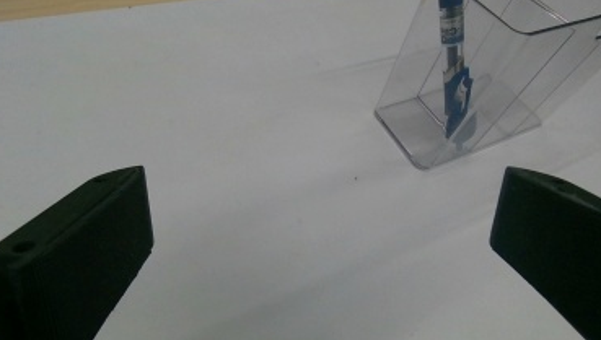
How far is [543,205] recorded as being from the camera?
0.08 metres

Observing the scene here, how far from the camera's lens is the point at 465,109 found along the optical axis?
18.9 cm

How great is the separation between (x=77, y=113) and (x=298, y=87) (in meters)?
0.15

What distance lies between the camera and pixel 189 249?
0.18 m

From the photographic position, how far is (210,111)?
23.4 cm

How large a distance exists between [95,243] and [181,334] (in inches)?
4.29

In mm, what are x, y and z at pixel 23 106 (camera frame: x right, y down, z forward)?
(-171, -39, 214)

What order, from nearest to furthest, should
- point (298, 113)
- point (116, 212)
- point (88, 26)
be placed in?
point (116, 212) → point (298, 113) → point (88, 26)

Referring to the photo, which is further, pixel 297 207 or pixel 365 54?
pixel 365 54

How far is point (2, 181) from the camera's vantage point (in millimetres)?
183

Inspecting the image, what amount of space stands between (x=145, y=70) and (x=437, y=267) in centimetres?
22.8

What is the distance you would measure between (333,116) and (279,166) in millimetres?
60

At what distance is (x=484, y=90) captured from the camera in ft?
0.57

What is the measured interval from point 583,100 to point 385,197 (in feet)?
0.74

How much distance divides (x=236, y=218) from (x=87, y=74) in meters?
0.15

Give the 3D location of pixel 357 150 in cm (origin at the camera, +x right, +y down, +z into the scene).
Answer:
(3.7, -1.3, 23.2)

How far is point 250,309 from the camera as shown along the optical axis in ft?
0.54

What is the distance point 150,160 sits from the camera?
0.20 m

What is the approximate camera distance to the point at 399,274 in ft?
0.61

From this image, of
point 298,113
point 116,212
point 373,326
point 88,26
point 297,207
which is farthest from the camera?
point 88,26

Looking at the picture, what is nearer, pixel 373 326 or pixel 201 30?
pixel 373 326

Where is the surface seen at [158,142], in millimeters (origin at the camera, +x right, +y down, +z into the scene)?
(-86, -17, 213)
